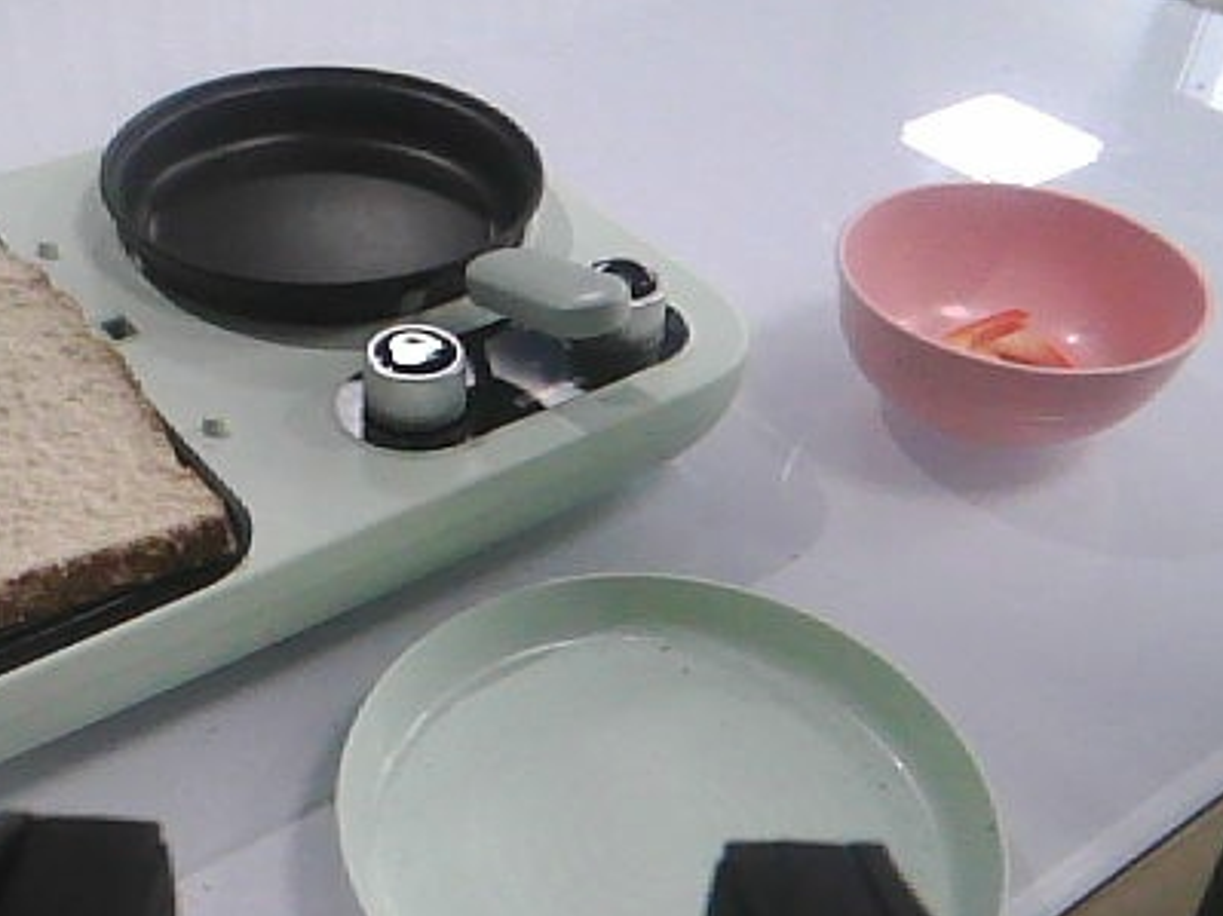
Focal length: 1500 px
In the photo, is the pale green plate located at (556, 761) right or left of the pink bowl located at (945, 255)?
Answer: Left
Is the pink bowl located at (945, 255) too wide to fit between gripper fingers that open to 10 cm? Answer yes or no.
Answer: Yes
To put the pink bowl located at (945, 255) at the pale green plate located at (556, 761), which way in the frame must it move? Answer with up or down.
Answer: Down
